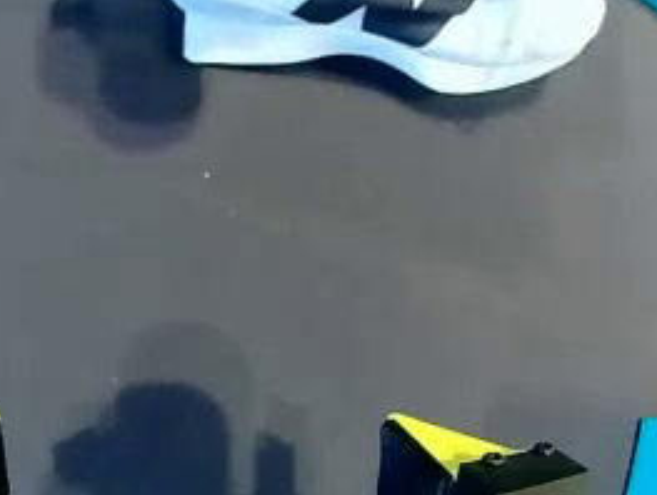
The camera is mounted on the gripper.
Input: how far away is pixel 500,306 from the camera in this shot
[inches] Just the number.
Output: 12.6
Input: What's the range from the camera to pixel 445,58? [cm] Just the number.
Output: 31.3
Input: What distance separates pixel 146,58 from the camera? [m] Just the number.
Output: 0.300
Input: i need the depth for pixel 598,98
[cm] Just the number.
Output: 38.6
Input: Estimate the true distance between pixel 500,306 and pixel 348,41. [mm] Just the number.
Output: 185
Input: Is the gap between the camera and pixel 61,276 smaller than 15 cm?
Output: no
